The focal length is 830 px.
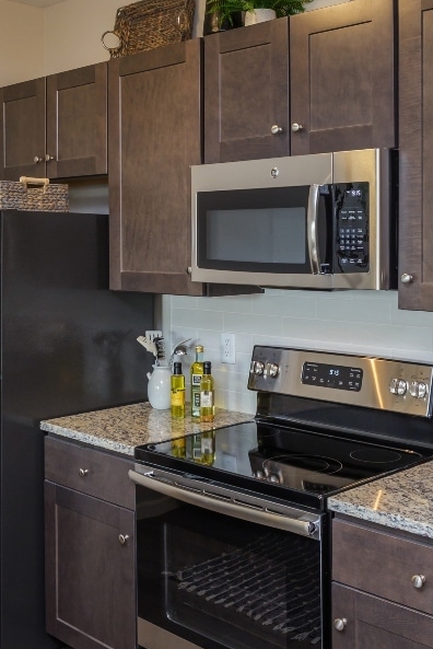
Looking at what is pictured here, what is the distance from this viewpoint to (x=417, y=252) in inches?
83.6

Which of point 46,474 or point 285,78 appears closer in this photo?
point 285,78

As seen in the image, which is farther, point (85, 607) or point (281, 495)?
point (85, 607)

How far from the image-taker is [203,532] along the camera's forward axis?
7.60 ft

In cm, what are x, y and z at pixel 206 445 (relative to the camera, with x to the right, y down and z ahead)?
(-3, 37, 252)

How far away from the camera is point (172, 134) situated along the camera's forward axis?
8.97 feet

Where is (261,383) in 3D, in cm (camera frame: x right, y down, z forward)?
(15, 20, 285)

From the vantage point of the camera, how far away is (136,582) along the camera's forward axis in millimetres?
2565

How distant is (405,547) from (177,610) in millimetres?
841

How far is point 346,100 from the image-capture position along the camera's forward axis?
7.35ft

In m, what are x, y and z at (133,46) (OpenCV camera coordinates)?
(-0.31, -1.05, 3.10)

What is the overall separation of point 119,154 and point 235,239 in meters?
0.70

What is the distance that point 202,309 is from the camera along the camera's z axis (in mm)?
3187

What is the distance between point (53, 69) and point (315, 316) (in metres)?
1.91

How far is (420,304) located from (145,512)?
1014 mm

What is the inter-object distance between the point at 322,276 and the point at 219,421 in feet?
2.76

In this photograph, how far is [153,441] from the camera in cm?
260

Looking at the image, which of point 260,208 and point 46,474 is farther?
point 46,474

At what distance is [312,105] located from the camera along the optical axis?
232 cm

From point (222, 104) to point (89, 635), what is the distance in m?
1.79

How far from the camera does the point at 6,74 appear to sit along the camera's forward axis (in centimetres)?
372
